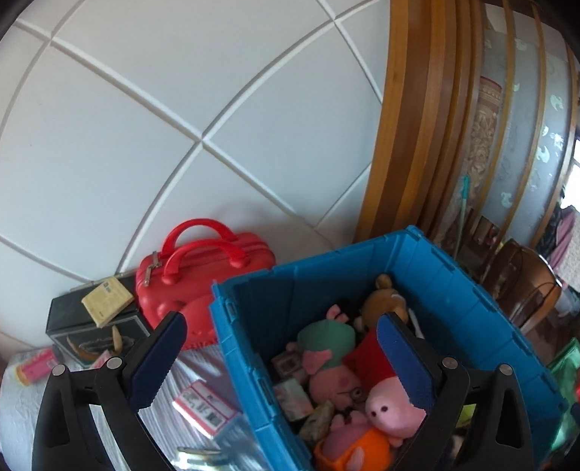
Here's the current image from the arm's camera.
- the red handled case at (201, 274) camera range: 40.2 cm
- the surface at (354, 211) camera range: 77.5 cm
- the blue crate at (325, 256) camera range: 37.7 cm
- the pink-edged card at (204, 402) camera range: 35.2 cm
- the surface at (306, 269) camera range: 36.2 cm
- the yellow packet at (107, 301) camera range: 36.0 cm
